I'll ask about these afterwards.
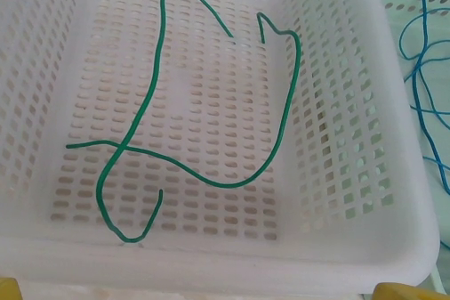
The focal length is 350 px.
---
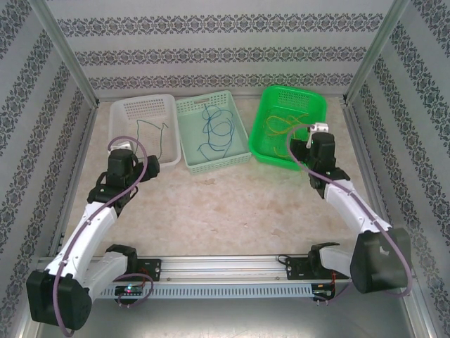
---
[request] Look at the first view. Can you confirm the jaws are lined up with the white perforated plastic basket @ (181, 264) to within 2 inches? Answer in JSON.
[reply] {"estimate": true}
